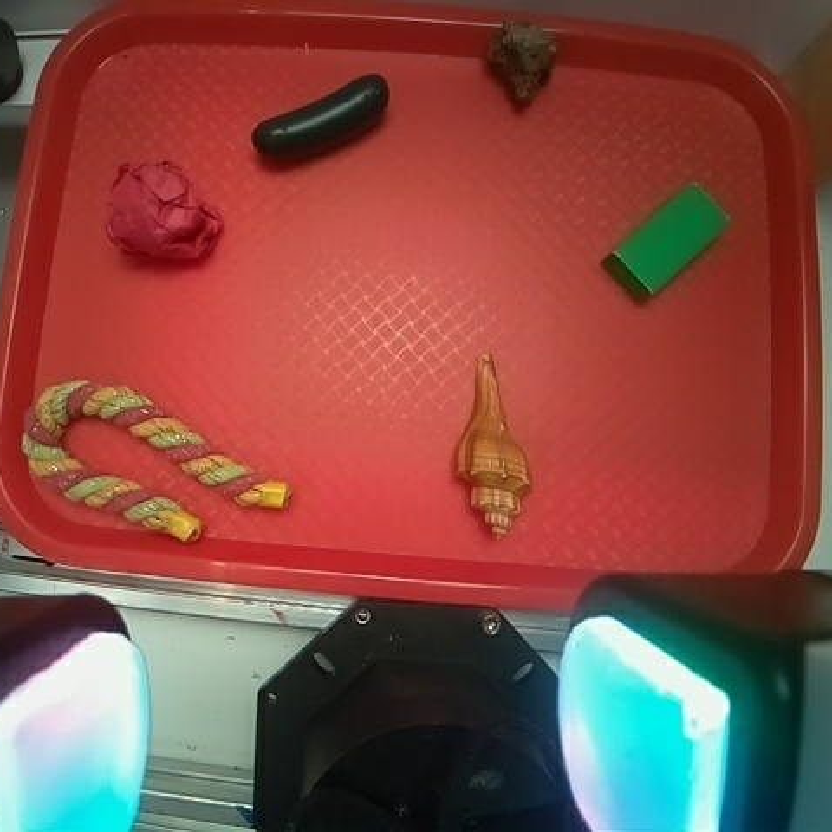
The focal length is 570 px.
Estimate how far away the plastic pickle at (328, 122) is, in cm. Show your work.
Actual size ≈ 7.1 cm
Edges: (259, 154), (388, 95)
Size in the image = √((388 - 259)² + (154 - 95)²) = 142 px
Distance = focal length × actual size / size in the image = 570 × 7.1 / 142 = 28.5 cm
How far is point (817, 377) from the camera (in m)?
0.267
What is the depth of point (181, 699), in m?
0.275
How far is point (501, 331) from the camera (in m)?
0.285
